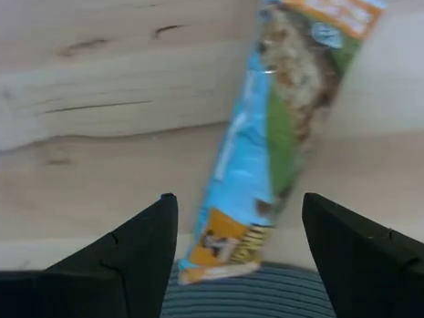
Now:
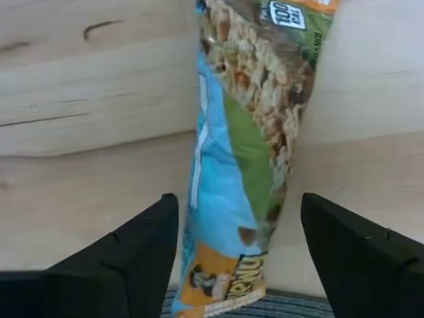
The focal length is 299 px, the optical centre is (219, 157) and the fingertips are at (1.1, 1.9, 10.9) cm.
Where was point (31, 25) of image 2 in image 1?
[110, 25]
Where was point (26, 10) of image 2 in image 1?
[108, 13]
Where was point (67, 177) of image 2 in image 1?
[121, 155]
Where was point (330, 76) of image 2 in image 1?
[357, 81]
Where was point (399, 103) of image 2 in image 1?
[412, 105]
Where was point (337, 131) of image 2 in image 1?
[357, 127]
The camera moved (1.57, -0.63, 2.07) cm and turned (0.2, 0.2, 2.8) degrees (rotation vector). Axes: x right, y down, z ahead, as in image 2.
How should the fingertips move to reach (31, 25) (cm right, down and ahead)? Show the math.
In image 1: (110, 25)
Lens distortion: small
Without the rotation = (110, 25) rotated by (-0.2, -0.2, -2.8) degrees = (103, 32)
Disparity in x = 103 - 31 = 72 px
Pixels from centre = 103 - 219 = -116 px
Depth = (focal length * move right - pixels from centre * move ahead) / disparity = (299 * 1.57 - (-116) * 2.07) / 72 = (469.43 - (-240.12)) / 72 = 709.55 / 72 = 9.9 cm
Right of the camera = (x - centre x) * depth / focal length = (31 - 219) * 9.9 / 299 = -6.2 cm
Down from the camera = (y - centre y) * depth / focal length = (25 - 157) * 9.9 / 299 = -4.4 cm
From the fingertips = (right, down, depth) - fingertips = (-6.2, -4.4, 9.9) - (1.1, 1.9, 10.9) = (-7.3, -6.3, -1.0) cm
Would the fingertips close on that exact spot? no
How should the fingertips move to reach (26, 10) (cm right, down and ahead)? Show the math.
In image 1: (108, 13)
Lens distortion: small
Without the rotation = (108, 13) rotated by (-0.2, -0.2, -2.8) degrees = (100, 20)
Disparity in x = 100 - 26 = 74 px
Pixels from centre = 100 - 219 = -119 px
Depth = (focal length * move right - pixels from centre * move ahead) / disparity = (299 * 1.57 - (-119) * 2.07) / 74 = (469.43 - (-246.33)) / 74 = 715.76 / 74 = 9.7 cm
Right of the camera = (x - centre x) * depth / focal length = (26 - 219) * 9.7 / 299 = -6.3 cm
Down from the camera = (y - centre y) * depth / focal length = (10 - 157) * 9.7 / 299 = -4.8 cm
From the fingertips = (right, down, depth) - fingertips = (-6.3, -4.8, 9.7) - (1.1, 1.9, 10.9) = (-7.4, -6.7, -1.2) cm
Would the fingertips close on that exact spot? no
